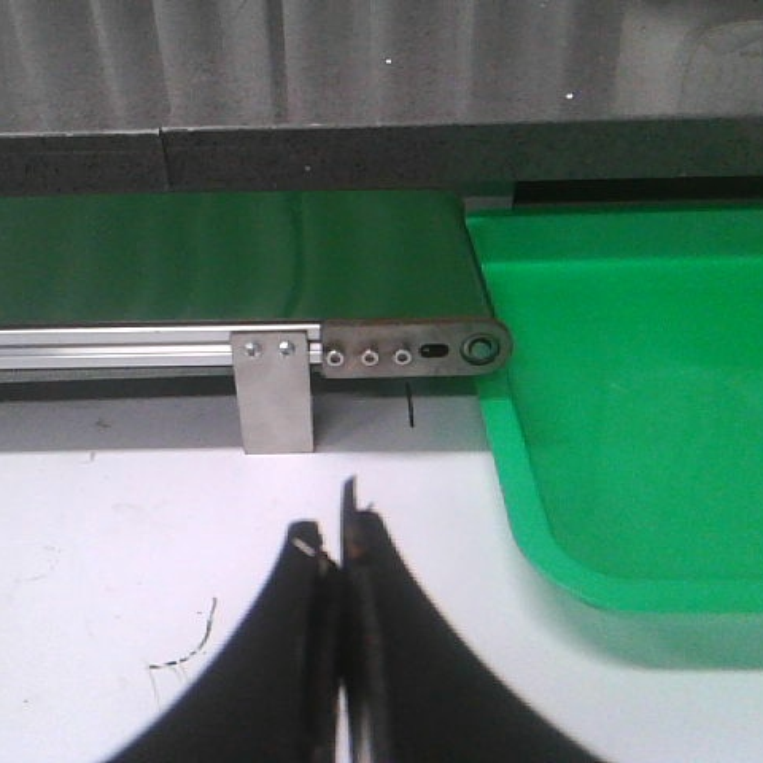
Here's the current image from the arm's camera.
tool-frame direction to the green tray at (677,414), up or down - Down.
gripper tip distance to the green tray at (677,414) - 0.318 meters.
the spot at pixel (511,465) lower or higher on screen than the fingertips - Higher.
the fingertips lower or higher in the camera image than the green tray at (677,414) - Lower.
